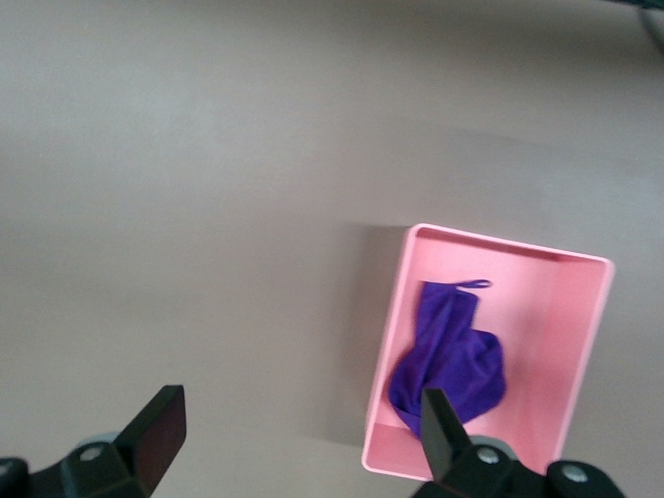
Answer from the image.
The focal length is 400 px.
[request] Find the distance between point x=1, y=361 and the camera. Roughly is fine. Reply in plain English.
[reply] Roughly 0.61 m from the viewpoint.
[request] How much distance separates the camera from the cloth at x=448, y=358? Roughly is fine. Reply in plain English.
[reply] Its depth is about 0.57 m.
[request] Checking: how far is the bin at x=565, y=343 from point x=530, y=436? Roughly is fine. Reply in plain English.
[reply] Just about 0.14 m.
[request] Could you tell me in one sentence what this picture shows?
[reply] A purple cloth lies in a pink bin on a plain grey surface, with dark gripper fingers reaching in from the bottom edge.
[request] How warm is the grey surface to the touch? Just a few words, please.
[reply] Can't tell from a photo.
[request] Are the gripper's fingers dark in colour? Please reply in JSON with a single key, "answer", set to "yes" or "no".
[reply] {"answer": "yes"}
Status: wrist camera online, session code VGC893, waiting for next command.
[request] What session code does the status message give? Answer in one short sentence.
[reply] The session code is VGC893.
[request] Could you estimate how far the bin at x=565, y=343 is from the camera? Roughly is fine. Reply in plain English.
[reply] About 0.51 m.
